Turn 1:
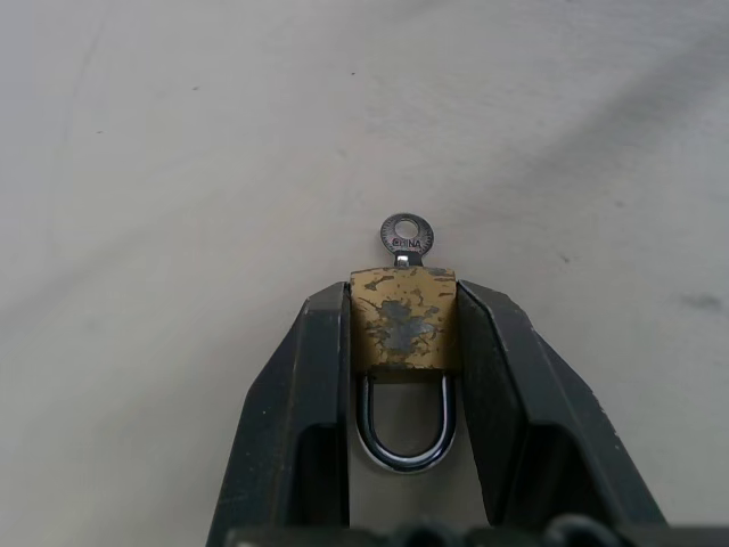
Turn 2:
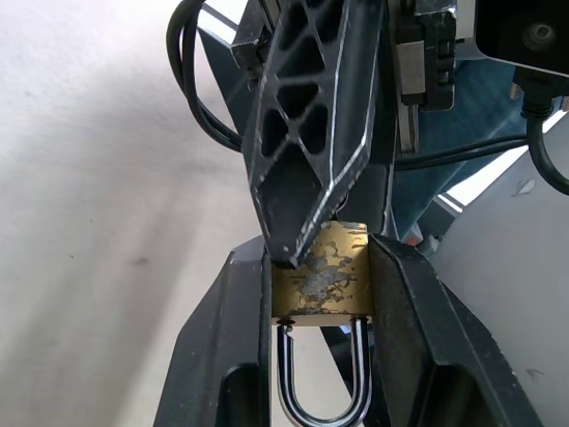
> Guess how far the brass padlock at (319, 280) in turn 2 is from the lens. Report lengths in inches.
~3.6 in
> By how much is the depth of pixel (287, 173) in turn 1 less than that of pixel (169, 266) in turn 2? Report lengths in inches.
3.1 in
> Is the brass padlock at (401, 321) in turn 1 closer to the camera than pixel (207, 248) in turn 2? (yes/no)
yes
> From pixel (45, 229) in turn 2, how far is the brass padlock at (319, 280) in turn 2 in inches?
~5.2 in
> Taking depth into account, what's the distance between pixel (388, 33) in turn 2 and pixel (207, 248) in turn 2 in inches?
~6.1 in
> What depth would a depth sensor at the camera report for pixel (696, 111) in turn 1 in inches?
~4.9 in
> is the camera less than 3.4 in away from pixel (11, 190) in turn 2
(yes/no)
no
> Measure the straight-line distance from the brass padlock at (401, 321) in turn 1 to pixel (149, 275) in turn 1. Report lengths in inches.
~2.5 in
